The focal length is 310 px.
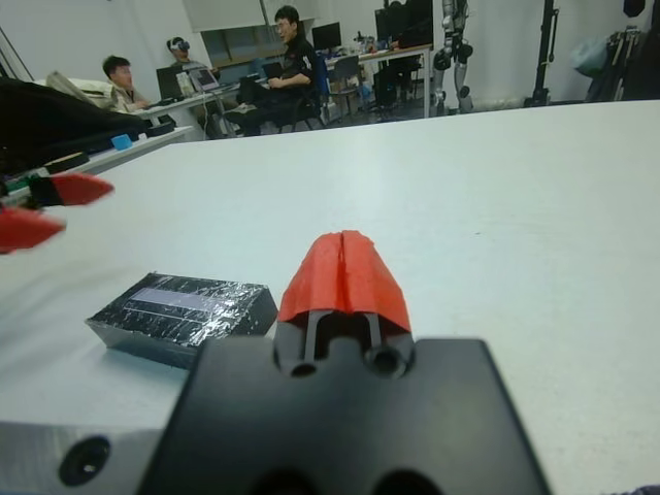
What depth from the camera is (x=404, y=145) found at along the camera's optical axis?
20.30 inches

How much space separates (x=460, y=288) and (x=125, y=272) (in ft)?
1.009

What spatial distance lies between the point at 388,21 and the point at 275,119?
132.1 centimetres

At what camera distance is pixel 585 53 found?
2.188 meters

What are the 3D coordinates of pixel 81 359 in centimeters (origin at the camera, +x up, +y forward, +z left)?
(-6.3, 20.7, 17.6)

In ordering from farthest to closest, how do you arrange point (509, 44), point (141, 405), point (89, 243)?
point (509, 44)
point (89, 243)
point (141, 405)

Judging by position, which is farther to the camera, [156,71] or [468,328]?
[156,71]

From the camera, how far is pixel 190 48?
10.592 feet

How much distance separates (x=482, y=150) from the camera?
1.434ft

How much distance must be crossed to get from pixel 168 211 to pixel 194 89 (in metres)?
3.163

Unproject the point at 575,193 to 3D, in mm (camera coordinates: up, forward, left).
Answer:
(69, 287, -221)

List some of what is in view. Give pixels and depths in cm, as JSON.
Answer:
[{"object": "closed black block", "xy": [185, 308], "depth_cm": 19.9}]

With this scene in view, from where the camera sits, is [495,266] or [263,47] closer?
[495,266]

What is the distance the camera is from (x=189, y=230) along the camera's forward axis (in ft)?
1.212

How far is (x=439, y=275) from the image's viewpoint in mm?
217

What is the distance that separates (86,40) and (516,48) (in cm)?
355.0

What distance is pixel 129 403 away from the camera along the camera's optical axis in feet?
0.556

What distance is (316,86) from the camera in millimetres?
2643
